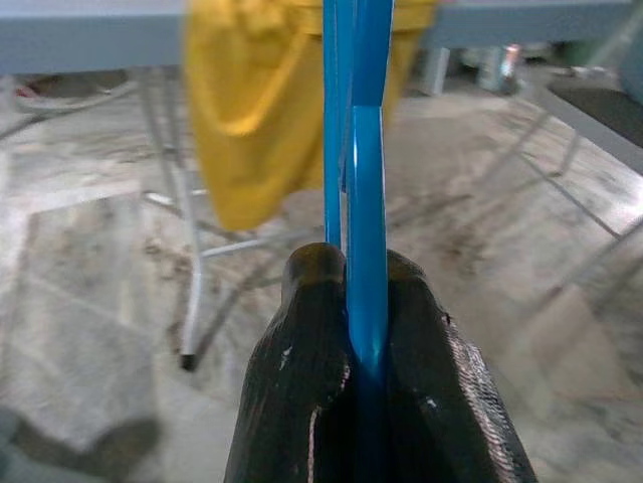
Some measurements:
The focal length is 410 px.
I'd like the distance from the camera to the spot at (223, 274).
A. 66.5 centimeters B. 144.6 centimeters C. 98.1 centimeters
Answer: C
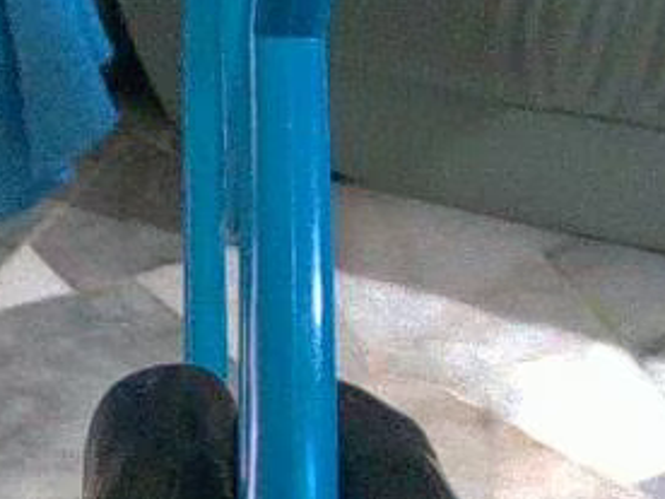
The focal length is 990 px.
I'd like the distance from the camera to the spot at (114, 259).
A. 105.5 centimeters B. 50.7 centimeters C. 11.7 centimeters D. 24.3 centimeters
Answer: A
